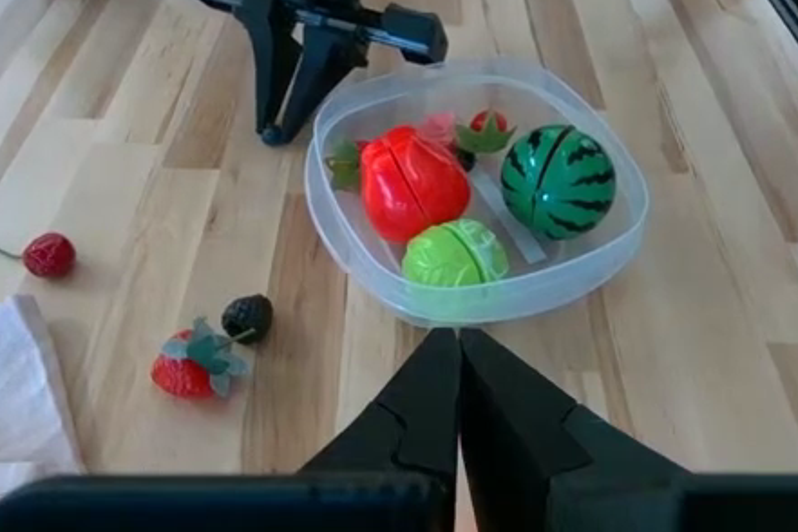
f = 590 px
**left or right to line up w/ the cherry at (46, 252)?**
left

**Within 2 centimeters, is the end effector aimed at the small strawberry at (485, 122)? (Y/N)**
N.

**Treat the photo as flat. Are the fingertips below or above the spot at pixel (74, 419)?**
Above.

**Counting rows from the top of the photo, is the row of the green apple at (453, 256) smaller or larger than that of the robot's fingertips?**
Smaller.

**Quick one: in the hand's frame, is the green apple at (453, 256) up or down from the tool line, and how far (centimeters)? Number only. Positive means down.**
3.9

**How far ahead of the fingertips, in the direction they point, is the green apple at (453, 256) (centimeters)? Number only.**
16.9

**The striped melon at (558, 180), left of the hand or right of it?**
right

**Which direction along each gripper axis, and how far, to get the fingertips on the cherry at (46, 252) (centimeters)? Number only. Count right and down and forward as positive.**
-21.0, 4.9, 20.1

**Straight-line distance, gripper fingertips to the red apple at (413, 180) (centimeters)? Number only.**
20.5

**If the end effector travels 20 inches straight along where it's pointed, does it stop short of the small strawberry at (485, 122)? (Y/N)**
N.

